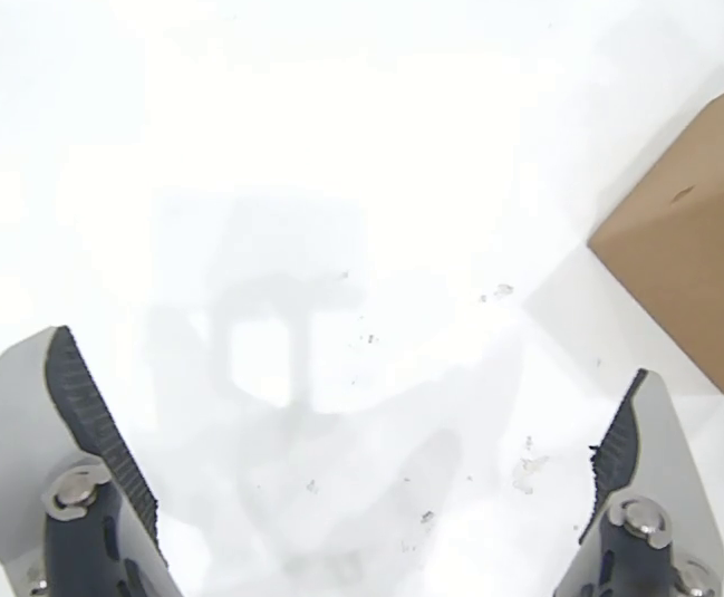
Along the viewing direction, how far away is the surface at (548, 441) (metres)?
Its depth is about 0.186 metres.
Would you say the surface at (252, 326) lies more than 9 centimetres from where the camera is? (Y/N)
Y
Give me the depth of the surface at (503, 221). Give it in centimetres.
The depth is 19.3 centimetres.
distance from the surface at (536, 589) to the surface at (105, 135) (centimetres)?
The distance is about 21.3 centimetres.
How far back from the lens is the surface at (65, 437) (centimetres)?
Estimated at 7.8 centimetres.
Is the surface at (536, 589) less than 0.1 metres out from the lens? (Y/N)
N
